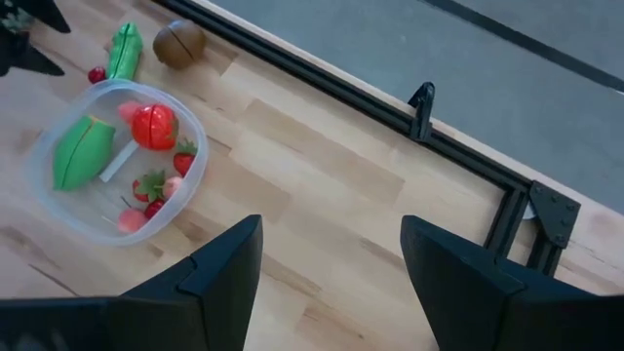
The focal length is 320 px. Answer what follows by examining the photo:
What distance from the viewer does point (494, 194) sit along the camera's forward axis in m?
0.391

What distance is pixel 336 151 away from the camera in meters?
0.400

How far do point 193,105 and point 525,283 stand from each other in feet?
1.362

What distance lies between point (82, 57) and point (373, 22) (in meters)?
1.268

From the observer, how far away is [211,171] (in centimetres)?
38.9

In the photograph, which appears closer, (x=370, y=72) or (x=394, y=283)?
(x=394, y=283)

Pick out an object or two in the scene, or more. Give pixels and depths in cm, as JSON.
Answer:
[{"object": "green wedge", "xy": [80, 151], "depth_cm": 34.0}, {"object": "brown kiwi-like ball", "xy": [178, 44], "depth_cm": 38.5}, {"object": "sliced tomato", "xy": [155, 126], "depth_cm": 34.5}, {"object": "tupperware", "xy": [44, 151], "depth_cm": 34.0}, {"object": "pod", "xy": [123, 51], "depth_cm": 39.7}]

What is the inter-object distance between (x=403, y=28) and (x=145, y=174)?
4.500 ft

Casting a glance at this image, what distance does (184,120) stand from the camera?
14.68 inches

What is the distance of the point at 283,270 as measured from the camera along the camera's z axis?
1.189ft

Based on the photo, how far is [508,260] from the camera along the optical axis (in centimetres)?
7.3

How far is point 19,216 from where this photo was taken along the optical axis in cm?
36.6

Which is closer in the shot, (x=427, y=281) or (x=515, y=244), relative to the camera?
(x=427, y=281)

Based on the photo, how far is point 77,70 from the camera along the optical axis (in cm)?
41.7

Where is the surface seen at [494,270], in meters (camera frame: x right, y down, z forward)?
(0.039, 0.020, 0.067)

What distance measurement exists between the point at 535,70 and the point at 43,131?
67.31 inches

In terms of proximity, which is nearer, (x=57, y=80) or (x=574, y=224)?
(x=574, y=224)

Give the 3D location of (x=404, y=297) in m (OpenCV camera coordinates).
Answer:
(0.106, 0.139, 0.359)
